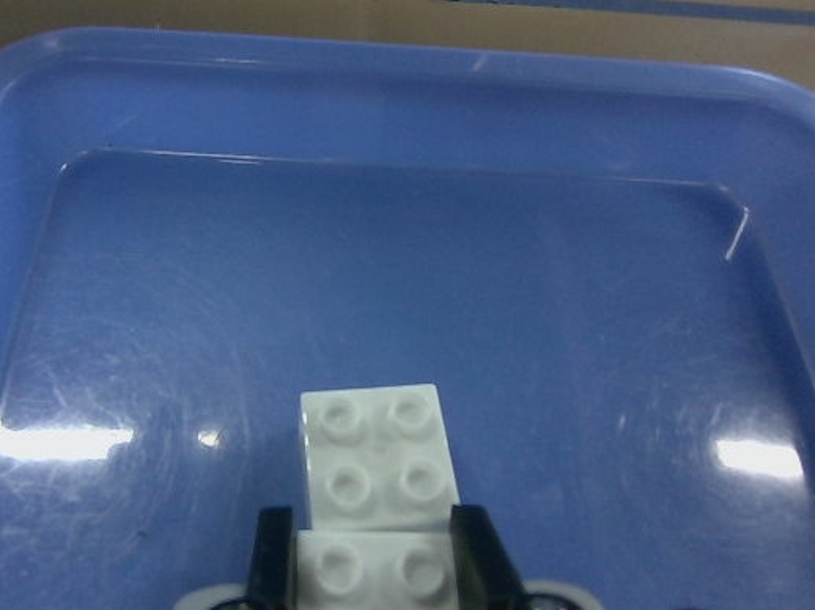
width across one of the blocks: 0.032 meters.
